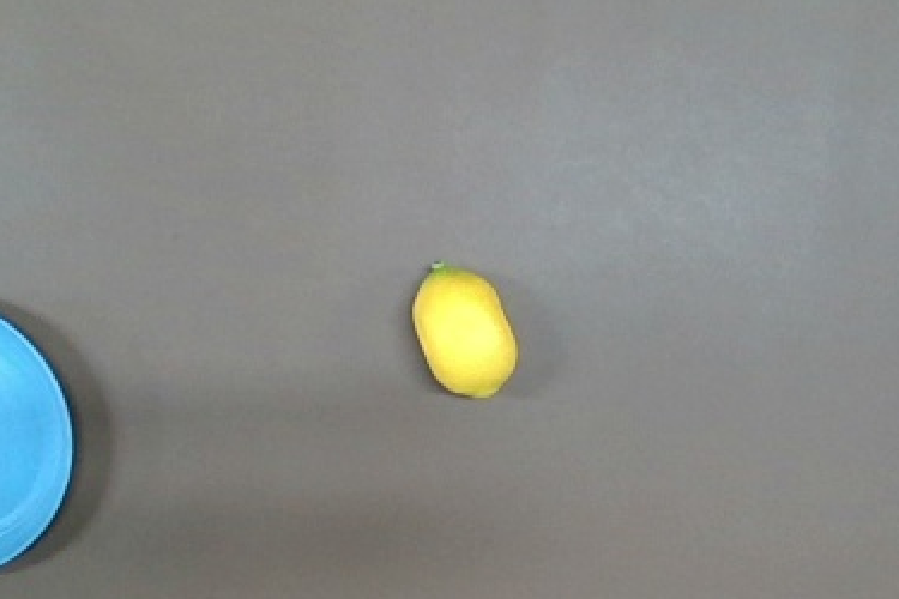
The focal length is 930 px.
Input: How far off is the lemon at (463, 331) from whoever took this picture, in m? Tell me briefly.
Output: Relative to the camera, the lemon at (463, 331) sits at a depth of 0.578 metres.
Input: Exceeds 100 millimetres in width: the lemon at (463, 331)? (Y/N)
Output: N
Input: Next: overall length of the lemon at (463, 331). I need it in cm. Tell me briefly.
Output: At its longest, the lemon at (463, 331) measures roughly 9.3 centimetres.
